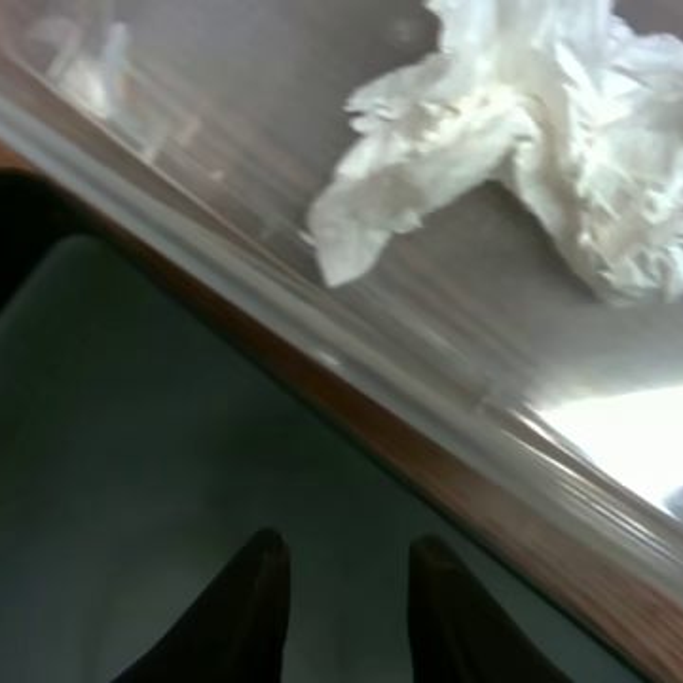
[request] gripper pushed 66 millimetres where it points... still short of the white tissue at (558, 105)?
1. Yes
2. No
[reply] 1
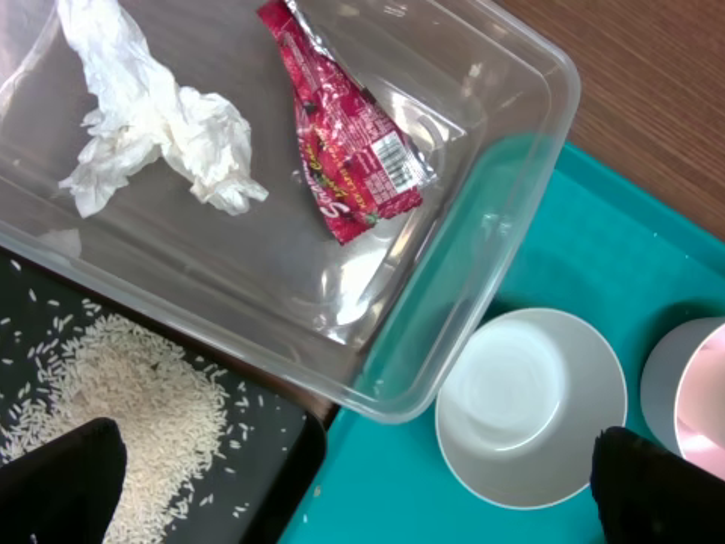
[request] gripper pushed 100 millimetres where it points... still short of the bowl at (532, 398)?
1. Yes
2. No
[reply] 1
